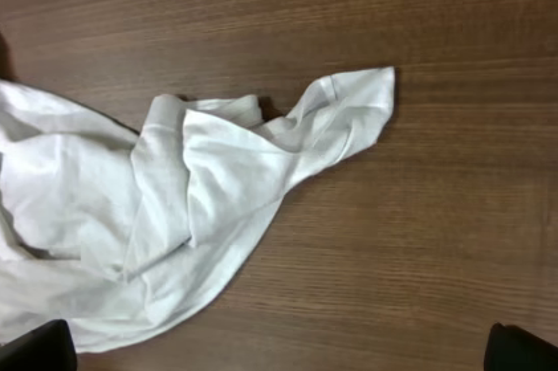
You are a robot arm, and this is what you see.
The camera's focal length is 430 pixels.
### Are the gripper fingertips closer than 20 inches to the white garment @ x=52, y=215? True or false?
True

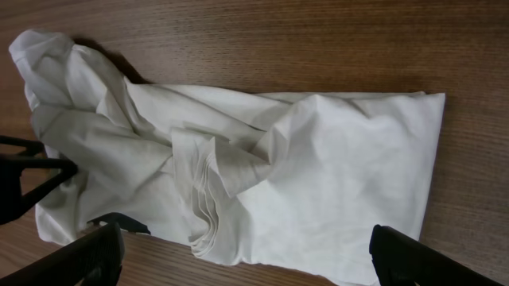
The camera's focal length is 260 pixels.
### Are the gripper fingertips closer than 9 inches to the white garment @ x=305, y=167? True or false?
True

